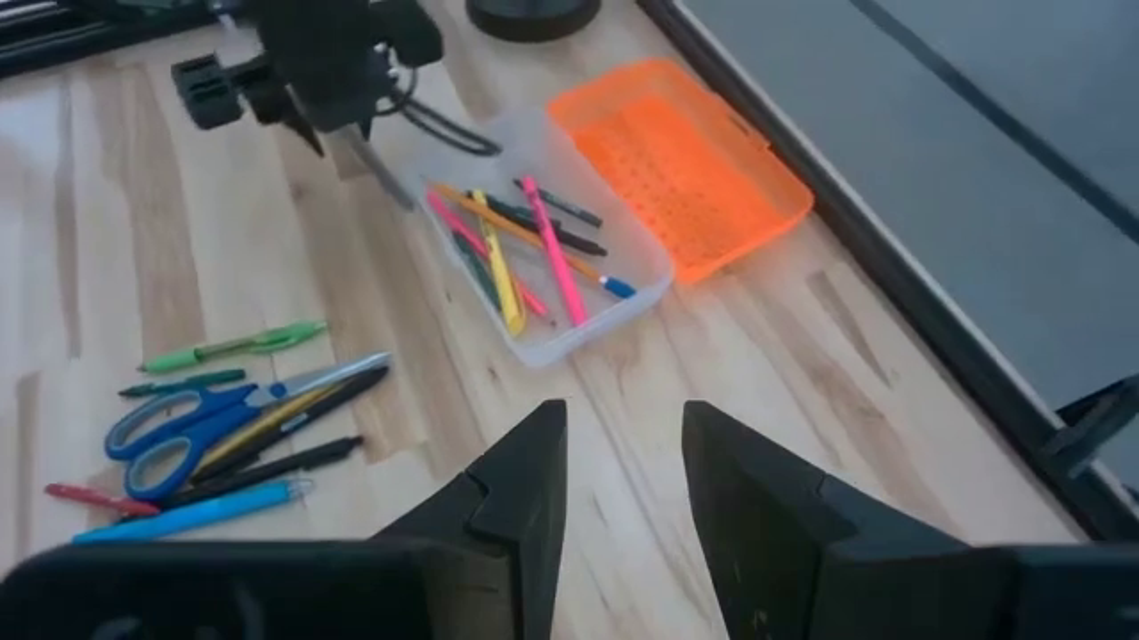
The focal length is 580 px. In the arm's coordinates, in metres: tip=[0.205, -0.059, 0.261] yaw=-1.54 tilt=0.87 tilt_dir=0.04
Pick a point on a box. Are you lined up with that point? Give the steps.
Box: pixel (543, 258)
Going straight down, the gripper lands at: (590, 577)
Gap right in the picture ~ -0.035 m
Gap up in the picture ~ 0.235 m
Picture right, in the arm's axes = (cos(yaw), sin(yaw)) = (cos(-1.54), sin(-1.54)) = (0.031, -1.000)
Picture up, in the arm's axes = (-sin(yaw), cos(yaw)) = (1.000, 0.031)
Move = gap right * picture right + gap up * picture up = -0.035 * (0.031, -1.000) + 0.235 * (1.000, 0.031) = (0.234, 0.042) m
New position = tip + move = (0.205, -0.059) + (0.234, 0.042) = (0.439, -0.017) m
Distance to move = sqrt(0.234**2 + 0.042**2) = 0.238 m
Lined up (within 0.02 m)? 0.238 >= 0.02, so no
